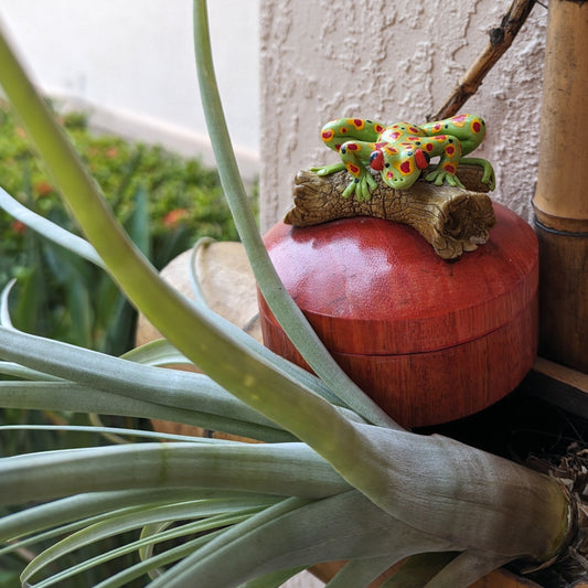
[request] Tell me the depth offset from the green frog figurine at column 404, row 152 to the surface at column 382, row 108. Answer in inches.
[reply] approx. 6.5 in
[request] Can you tell how far the round wooden box at column 414, row 312 is from the camera (inches)?
[reply] approx. 18.6 in
[request] Guess how far the wooden log figurine at column 405, row 205 is from the lens. Answer in inches.
[reply] approx. 19.7 in
